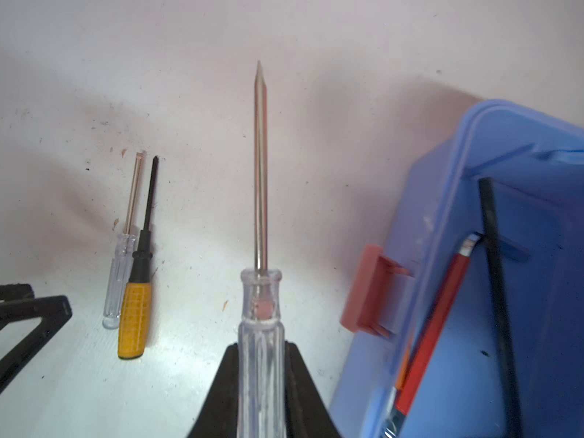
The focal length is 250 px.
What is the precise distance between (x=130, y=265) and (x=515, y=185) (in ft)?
1.094

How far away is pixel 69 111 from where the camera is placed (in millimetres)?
212

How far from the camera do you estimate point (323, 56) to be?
0.245m

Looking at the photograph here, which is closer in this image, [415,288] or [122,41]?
[415,288]

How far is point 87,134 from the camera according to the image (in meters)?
0.211

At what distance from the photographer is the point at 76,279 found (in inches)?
7.70

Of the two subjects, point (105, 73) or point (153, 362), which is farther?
point (105, 73)

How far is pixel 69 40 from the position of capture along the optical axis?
0.221 meters

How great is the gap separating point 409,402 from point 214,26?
359 mm

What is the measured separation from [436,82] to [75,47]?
14.11 inches

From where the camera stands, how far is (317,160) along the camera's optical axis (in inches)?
9.10

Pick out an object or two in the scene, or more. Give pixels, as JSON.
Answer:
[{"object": "tray", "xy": [453, 212]}, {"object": "clear screwdriver", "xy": [260, 310]}]

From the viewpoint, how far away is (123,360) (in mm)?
193

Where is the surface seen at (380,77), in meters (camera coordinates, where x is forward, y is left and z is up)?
(0.248, -0.082, 0.127)

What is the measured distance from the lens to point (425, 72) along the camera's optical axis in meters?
0.253

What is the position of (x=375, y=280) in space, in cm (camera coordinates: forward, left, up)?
(15.2, -4.7, -3.4)

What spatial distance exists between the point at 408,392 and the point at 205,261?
0.622 ft

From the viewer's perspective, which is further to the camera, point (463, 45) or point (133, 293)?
point (463, 45)
